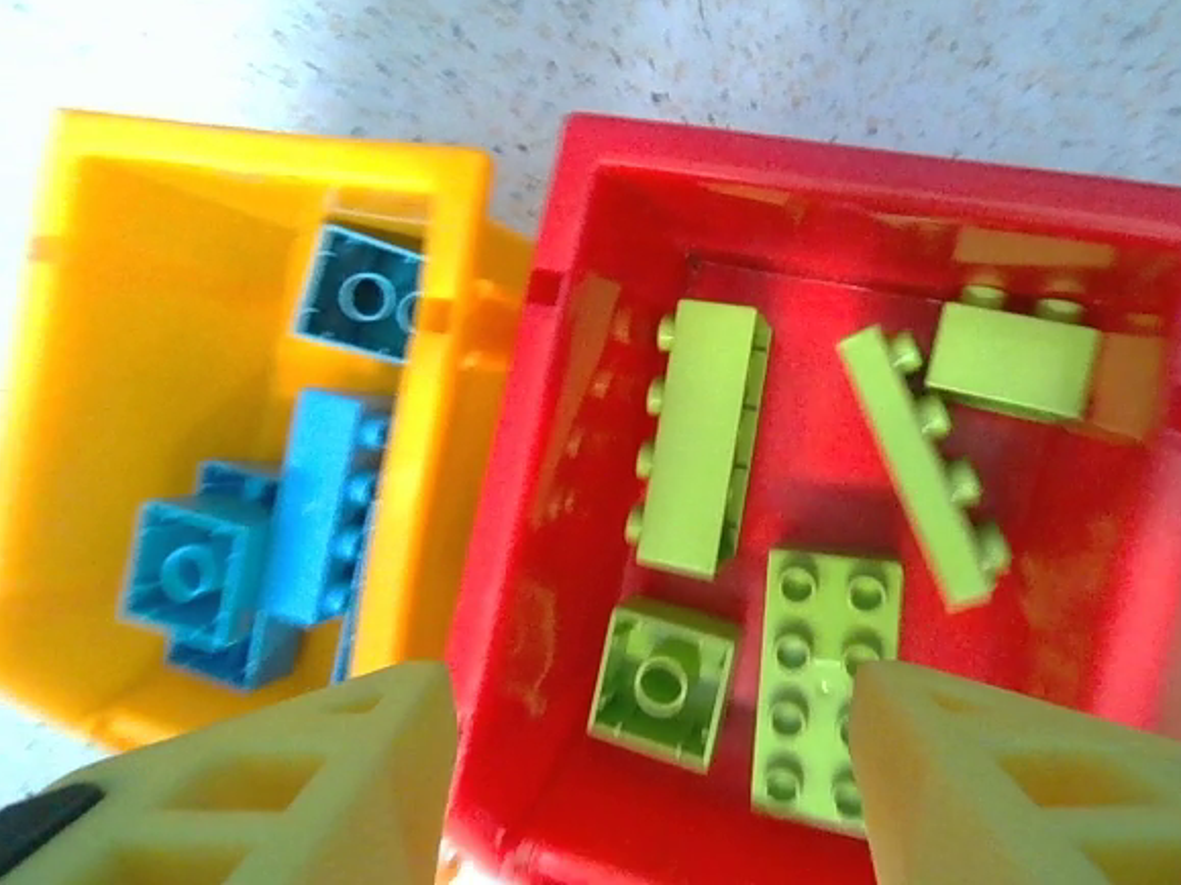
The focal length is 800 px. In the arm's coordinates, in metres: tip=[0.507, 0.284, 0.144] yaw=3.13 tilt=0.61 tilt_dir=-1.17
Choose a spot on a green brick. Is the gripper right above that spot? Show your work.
Green brick: pixel (937, 492)
Going straight down, the gripper lands at: (767, 586)
Gap right in the image ≈ 0.039 m
Gap up in the image ≈ 0.022 m
Image right, in the arm's axes = (cos(yaw), sin(yaw)) = (cos(3.13), sin(3.13)) = (-1.000, 0.012)
Image up, in the arm's axes = (-sin(yaw), cos(yaw)) = (-0.012, -1.000)
Move = gap right * image right + gap up * image up = 0.039 * (-1.000, 0.012) + 0.022 * (-0.012, -1.000) = (-0.039, -0.022) m
New position = tip + move = (0.507, 0.284) + (-0.039, -0.022) = (0.468, 0.262) m
Length of the move = sqrt((-0.039)^2 + (-0.022)^2) = 0.045 m
Lined up (within 0.02 m)? 0.045 >= 0.02, so no
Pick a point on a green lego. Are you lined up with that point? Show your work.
Green lego: pixel (833, 608)
Going straight down, the gripper lands at: (767, 586)
Gap right in the image ≈ 0.016 m
Gap up in the image ≈ -0.005 m
Image right, in the arm's axes = (cos(yaw), sin(yaw)) = (cos(3.13), sin(3.13)) = (-1.000, 0.012)
Image up, in the arm's axes = (-sin(yaw), cos(yaw)) = (-0.012, -1.000)
Move = gap right * image right + gap up * image up = 0.016 * (-1.000, 0.012) + (-0.005) * (-0.012, -1.000) = (-0.016, 0.005) m
New position = tip + move = (0.507, 0.284) + (-0.016, 0.005) = (0.491, 0.289) m
Length of the move = sqrt((-0.016)^2 + 0.005^2) = 0.017 m
Lined up (within 0.02 m)? 0.017 < 0.02, so yes
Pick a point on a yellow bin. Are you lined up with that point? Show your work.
Yellow bin: pixel (162, 363)
Going straight down, the gripper lands at: (767, 586)
Gap right in the image ≈ -0.163 m
Gap up in the image ≈ 0.059 m
Image right, in the arm's axes = (cos(yaw), sin(yaw)) = (cos(3.13), sin(3.13)) = (-1.000, 0.012)
Image up, in the arm's axes = (-sin(yaw), cos(yaw)) = (-0.012, -1.000)
Move = gap right * image right + gap up * image up = -0.163 * (-1.000, 0.012) + 0.059 * (-0.012, -1.000) = (0.162, -0.061) m
New position = tip + move = (0.507, 0.284) + (0.162, -0.061) = (0.669, 0.223) m
Length of the move = sqrt(0.162^2 + (-0.061)^2) = 0.173 m
Lined up (within 0.02 m)? 0.173 >= 0.02, so no
